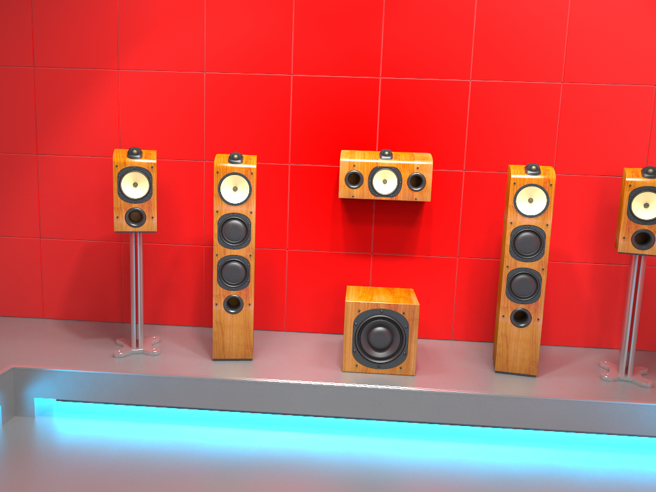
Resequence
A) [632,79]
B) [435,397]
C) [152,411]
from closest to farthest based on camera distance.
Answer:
1. [435,397]
2. [152,411]
3. [632,79]

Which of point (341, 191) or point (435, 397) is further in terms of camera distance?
point (341, 191)

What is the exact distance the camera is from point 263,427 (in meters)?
2.72

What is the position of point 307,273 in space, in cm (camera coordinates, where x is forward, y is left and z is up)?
(337, 12, -17)

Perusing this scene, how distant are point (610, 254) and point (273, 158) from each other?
2.01 meters

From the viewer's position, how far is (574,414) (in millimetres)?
2581

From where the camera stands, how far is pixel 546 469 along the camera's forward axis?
2.44 m

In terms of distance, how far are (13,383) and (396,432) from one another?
1.85m

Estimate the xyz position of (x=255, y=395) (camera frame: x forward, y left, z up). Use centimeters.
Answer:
(266, 34, -70)

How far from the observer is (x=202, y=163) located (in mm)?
3311

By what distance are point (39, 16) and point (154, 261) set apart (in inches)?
60.6

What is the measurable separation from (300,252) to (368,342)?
0.80 metres

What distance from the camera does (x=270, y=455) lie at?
247 cm

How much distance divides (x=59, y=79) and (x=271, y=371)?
2.09 metres

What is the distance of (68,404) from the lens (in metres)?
2.90

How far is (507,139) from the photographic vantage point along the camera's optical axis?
3.19 meters

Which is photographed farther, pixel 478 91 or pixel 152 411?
pixel 478 91

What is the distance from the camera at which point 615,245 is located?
9.40 feet

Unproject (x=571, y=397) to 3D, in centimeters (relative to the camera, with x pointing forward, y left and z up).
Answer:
(258, -111, -69)

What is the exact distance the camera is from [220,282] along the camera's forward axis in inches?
111

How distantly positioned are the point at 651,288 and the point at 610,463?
3.95 feet

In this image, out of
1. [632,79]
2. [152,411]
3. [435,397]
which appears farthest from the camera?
[632,79]
